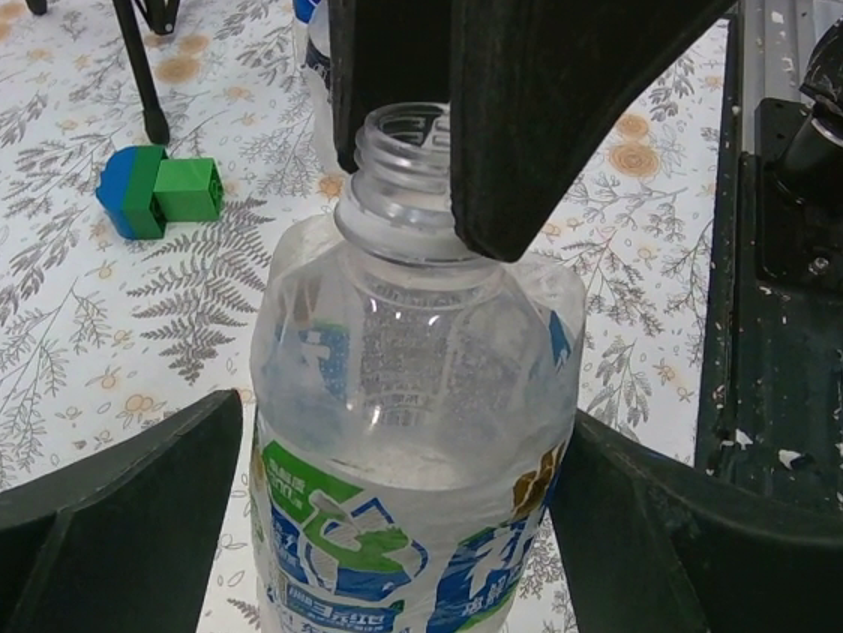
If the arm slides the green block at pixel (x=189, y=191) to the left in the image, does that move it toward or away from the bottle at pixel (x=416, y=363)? Away from
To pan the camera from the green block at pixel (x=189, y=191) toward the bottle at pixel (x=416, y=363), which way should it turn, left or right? Right
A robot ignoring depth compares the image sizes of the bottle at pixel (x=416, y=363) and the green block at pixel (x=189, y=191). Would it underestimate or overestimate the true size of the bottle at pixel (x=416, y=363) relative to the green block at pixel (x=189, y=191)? Overestimate
